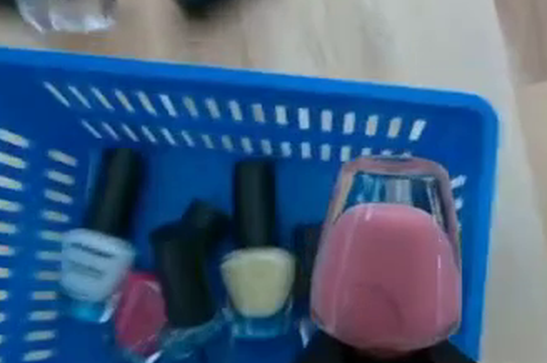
From the dark cap located at <119, 180> to the pale nail polish bottle located at <259, 263> it is 2.3 in.
From the viewpoint of this photo, the pale nail polish bottle located at <259, 263> is 7.3 in away.
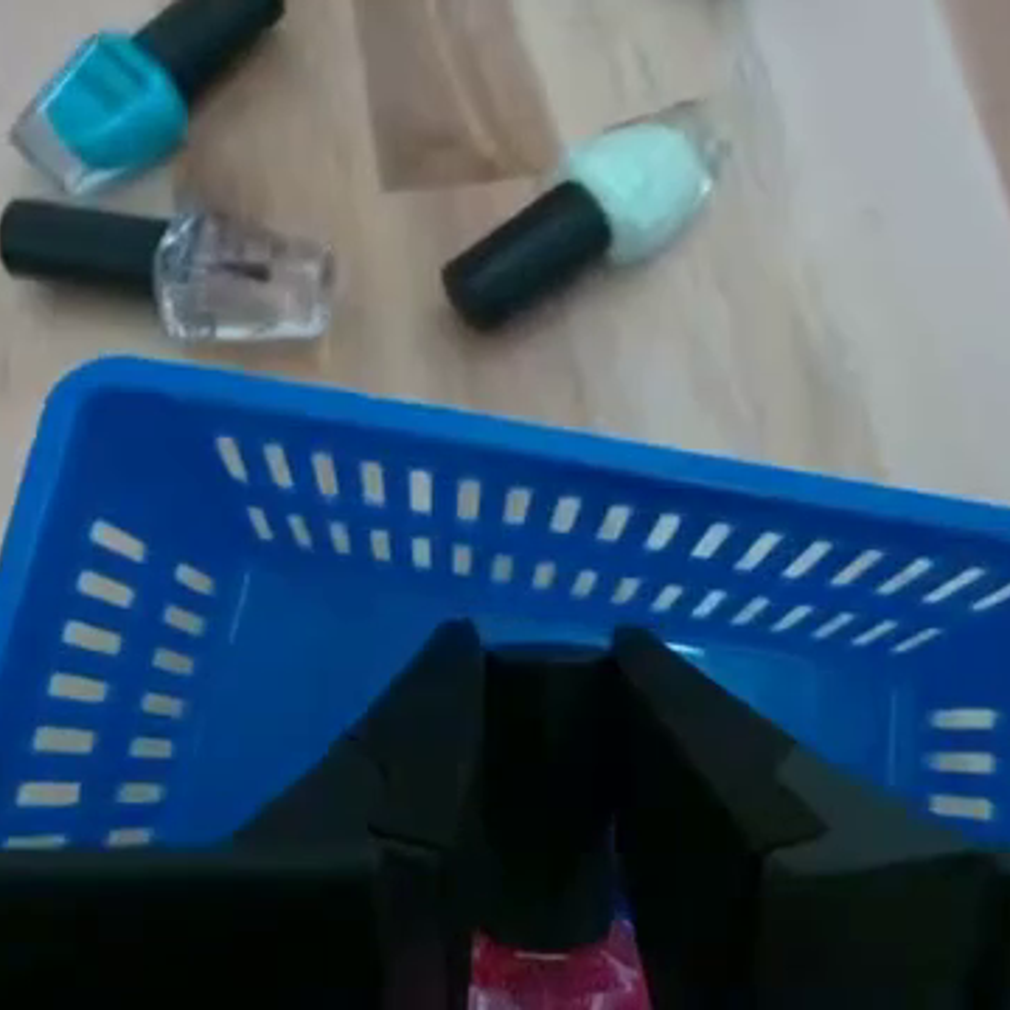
From the blue basket located at <997, 649> to the black cap located at <534, 253> it is 4.0 in.
From the viewpoint of this photo, the black cap located at <534, 253> is 6.6 in away.
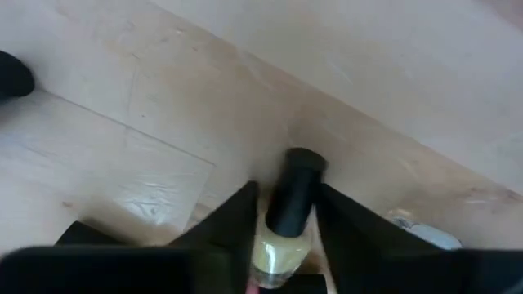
From the viewpoint of this photo, the black cap located at <297, 188> is 3.8 in away.
